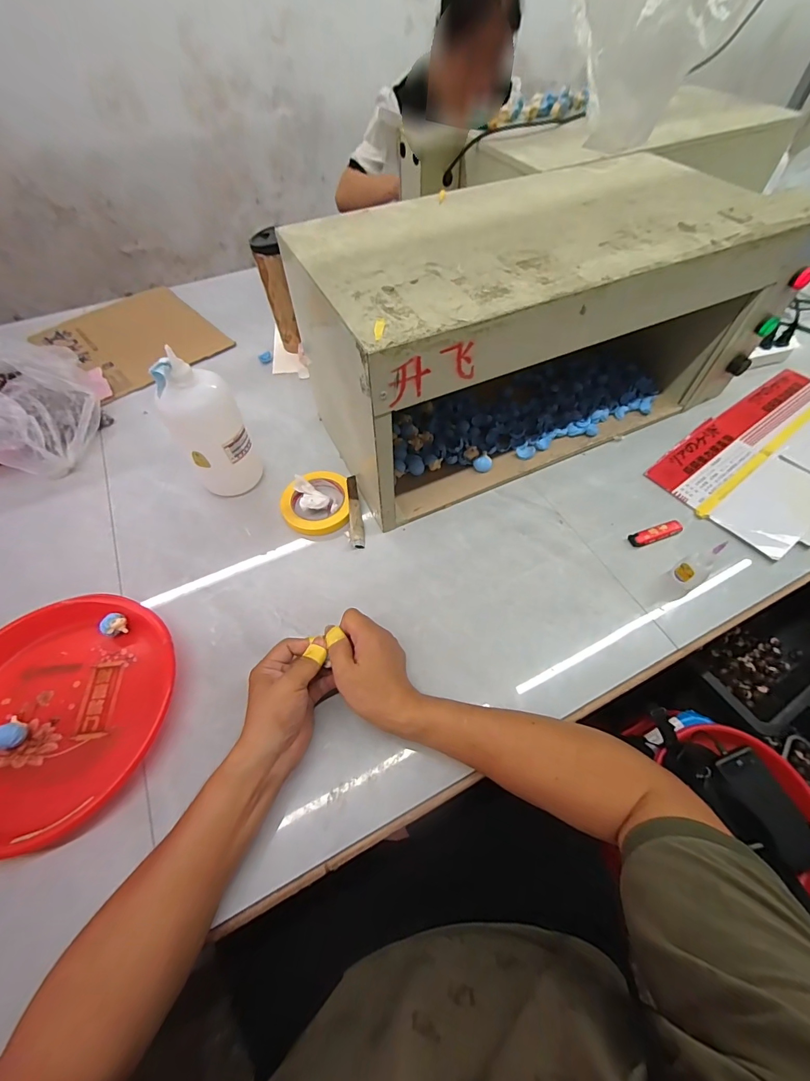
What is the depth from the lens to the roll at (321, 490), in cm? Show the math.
Edge pixels: (279, 505), (349, 505)
True span parallel to the image plane ~ 10.3 cm
Apparent span = 349 - 279 = 70 px
Focal length ~ 410 px
Distance from the camera = focal length * true span / apparent span = 410 * 10.3 / 70 = 60.3 cm
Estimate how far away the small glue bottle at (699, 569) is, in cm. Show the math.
Edge pixels: (676, 584), (728, 541)
True span parallel to the image plane ~ 8.2 cm
Apparent span = sqrt((728 - 676)**2 + (584 - 541)**2) = 67 px
Distance from the camera = focal length * true span / apparent span = 410 * 8.2 / 67 = 50.2 cm
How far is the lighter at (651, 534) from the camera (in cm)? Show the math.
Edge pixels: (629, 543), (682, 524)
True span parallel to the image plane ~ 7.7 cm
Apparent span = sqrt((682 - 629)**2 + (543 - 524)**2) = 56 px
Distance from the camera = focal length * true span / apparent span = 410 * 7.7 / 56 = 56.4 cm
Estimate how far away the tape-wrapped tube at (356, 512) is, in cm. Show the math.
Edge pixels: (351, 476), (358, 549)
True span parallel to the image plane ~ 10.7 cm
Apparent span = sqrt((358 - 351)**2 + (549 - 476)**2) = 73 px
Distance from the camera = focal length * true span / apparent span = 410 * 10.7 / 73 = 60.1 cm
